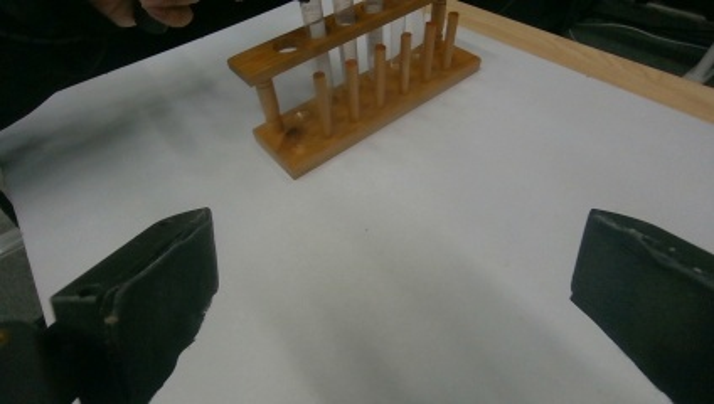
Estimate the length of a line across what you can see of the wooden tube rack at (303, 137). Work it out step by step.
Actual size ≈ 19.6 cm
Edges: (264, 117), (457, 20)
Apparent size = √((457 − 264)² + (117 − 20)²) = 216 px
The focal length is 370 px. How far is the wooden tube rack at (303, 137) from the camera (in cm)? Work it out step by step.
Depth = focal length × actual size / apparent size = 370 × 19.6 / 216 = 33.6 cm
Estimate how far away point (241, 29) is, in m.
0.494
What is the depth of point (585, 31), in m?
1.608
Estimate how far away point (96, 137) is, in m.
0.363
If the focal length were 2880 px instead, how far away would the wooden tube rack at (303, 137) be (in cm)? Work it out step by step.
Depth = focal length × actual size / apparent size = 2880 × 19.6 / 216 = 261.3 cm
